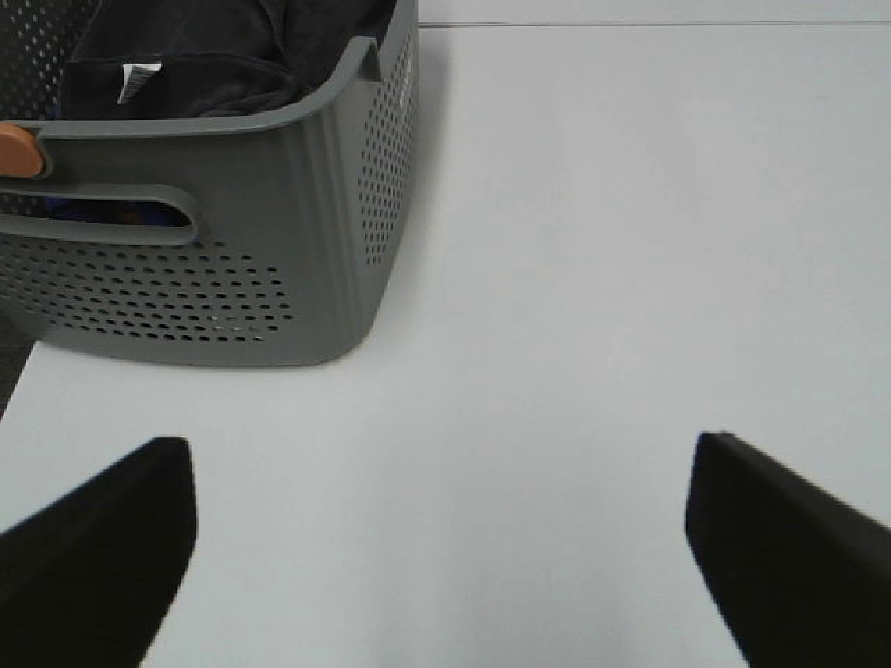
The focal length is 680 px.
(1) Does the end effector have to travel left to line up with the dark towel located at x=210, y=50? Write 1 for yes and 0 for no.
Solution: 1
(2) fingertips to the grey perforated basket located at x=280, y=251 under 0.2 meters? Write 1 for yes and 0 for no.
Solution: 0
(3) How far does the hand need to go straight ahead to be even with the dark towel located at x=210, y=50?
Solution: 0.415 meters
